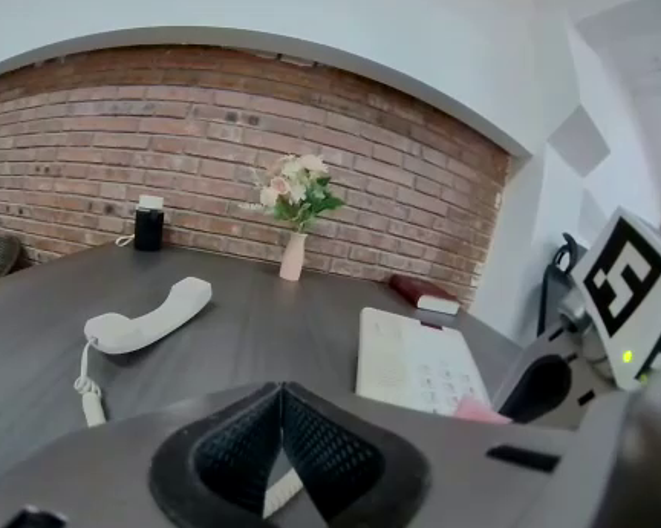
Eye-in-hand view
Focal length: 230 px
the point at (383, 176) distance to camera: 79.4 cm.
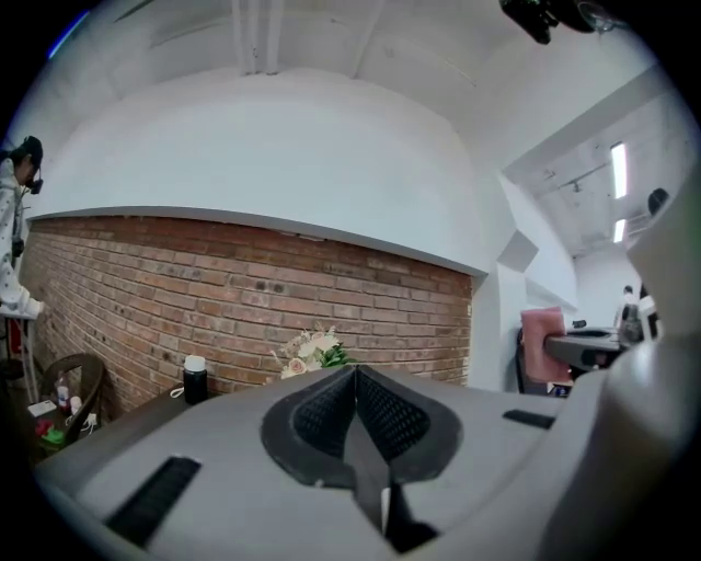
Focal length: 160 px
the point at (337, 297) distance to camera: 68.2 cm.
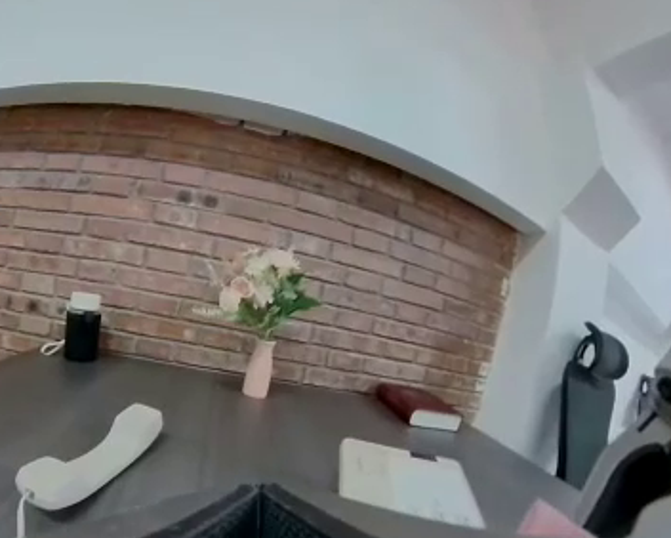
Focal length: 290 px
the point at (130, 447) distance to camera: 22.7 cm.
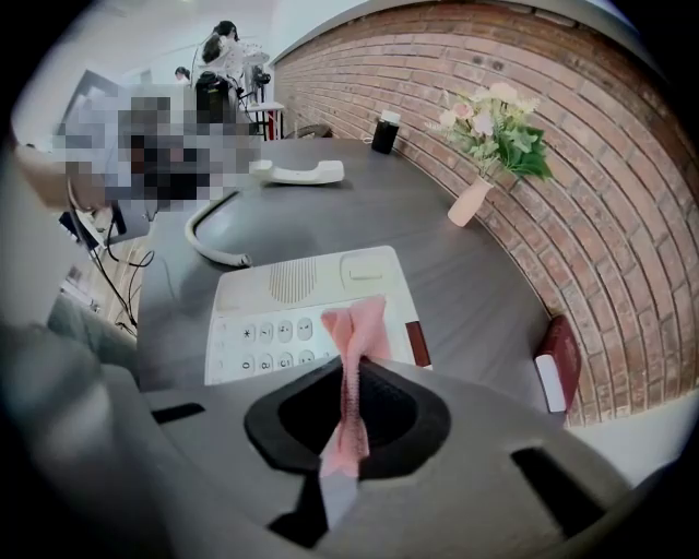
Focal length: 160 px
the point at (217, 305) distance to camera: 15.5 cm.
